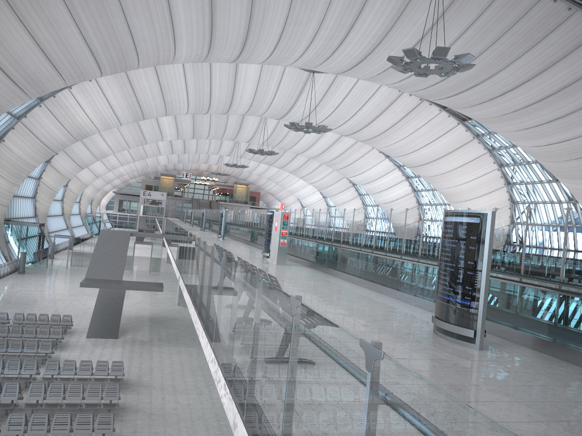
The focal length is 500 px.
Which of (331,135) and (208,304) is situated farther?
(331,135)

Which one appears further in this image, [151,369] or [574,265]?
[151,369]

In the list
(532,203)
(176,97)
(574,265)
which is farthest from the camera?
(532,203)

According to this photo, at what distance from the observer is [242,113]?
4968 cm

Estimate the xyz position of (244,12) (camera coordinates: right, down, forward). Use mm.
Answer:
(-2381, -10561, 25907)

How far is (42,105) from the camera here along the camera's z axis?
38.9m

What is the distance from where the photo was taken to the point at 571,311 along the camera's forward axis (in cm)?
671

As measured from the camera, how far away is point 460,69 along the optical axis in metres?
23.1

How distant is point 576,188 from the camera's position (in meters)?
39.2

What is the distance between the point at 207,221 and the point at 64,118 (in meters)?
16.6

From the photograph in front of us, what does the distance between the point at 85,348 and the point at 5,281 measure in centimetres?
1976

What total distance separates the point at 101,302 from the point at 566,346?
82.3 feet

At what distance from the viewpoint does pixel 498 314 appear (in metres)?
8.08

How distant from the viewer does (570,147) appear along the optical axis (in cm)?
3512

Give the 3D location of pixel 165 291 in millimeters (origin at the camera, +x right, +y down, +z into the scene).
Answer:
(-10049, 5902, 40415)

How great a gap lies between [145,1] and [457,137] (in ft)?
109

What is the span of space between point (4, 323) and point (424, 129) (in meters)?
38.1

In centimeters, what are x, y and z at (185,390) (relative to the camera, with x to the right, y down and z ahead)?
(-386, 628, 1834)

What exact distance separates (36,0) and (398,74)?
21227mm

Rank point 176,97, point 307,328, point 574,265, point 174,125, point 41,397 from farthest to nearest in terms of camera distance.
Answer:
1. point 174,125
2. point 176,97
3. point 41,397
4. point 574,265
5. point 307,328

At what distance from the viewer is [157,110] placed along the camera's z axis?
45.3m

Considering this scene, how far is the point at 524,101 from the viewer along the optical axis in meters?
32.8

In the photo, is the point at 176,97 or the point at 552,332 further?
the point at 176,97
